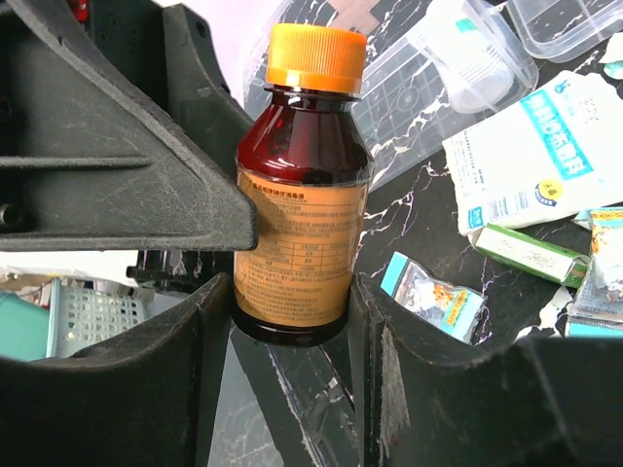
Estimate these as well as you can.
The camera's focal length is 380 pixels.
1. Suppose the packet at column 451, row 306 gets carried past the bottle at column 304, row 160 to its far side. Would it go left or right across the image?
Left
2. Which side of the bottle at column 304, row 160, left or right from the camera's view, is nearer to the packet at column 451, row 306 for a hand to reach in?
Right
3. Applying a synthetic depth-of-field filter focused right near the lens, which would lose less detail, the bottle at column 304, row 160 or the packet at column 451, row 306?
The bottle
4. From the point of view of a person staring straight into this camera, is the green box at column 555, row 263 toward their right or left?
Left
